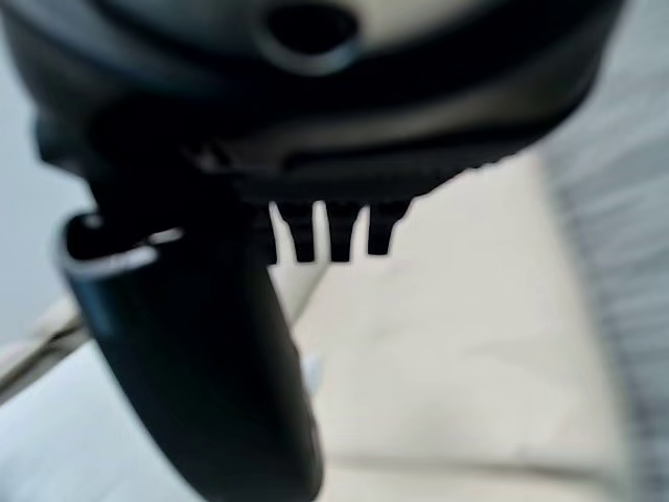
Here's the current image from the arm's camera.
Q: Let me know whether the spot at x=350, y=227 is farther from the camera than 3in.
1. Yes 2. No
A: 1. Yes
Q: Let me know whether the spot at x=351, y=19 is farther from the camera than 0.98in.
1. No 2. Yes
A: 2. Yes
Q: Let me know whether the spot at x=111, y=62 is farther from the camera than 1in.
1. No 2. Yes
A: 2. Yes
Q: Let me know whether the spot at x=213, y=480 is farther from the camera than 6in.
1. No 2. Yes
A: 1. No
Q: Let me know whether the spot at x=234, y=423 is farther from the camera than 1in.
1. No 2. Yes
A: 2. Yes
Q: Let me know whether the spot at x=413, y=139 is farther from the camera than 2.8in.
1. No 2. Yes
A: 1. No
